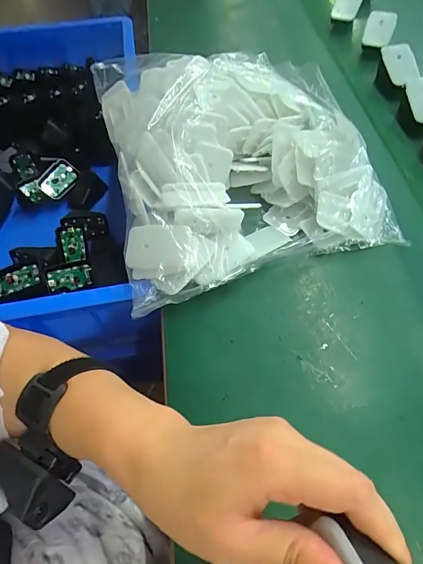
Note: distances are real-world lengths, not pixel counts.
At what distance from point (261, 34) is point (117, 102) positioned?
1.405 ft

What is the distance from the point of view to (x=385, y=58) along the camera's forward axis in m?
0.49

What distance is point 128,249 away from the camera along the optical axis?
1.213 ft

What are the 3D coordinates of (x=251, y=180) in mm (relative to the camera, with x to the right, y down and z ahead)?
(46, -117, 426)

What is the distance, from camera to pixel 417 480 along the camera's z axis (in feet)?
0.91

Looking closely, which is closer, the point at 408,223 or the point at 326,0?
the point at 408,223

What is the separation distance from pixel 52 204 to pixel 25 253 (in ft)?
0.38

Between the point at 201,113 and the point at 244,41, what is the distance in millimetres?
408

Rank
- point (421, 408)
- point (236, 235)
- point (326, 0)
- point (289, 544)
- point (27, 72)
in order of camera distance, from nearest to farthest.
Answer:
point (289, 544) → point (421, 408) → point (236, 235) → point (27, 72) → point (326, 0)

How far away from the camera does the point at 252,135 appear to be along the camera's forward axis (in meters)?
0.42

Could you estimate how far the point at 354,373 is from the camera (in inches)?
12.56

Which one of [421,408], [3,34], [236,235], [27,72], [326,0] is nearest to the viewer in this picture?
[421,408]

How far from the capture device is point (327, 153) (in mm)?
354

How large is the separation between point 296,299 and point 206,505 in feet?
0.76

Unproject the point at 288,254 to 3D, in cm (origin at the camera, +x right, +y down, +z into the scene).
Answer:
(7.8, -2.8, 37.0)

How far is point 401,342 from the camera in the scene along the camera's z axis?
0.32m

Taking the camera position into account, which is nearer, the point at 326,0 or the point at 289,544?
the point at 289,544

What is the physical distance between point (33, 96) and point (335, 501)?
0.71 metres

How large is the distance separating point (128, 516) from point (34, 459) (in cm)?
16.9

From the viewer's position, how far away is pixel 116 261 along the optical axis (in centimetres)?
52.7

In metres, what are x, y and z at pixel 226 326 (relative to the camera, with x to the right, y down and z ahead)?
(0.015, 0.042, 0.353)

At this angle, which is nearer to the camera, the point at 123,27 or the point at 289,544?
the point at 289,544

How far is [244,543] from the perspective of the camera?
0.16 metres
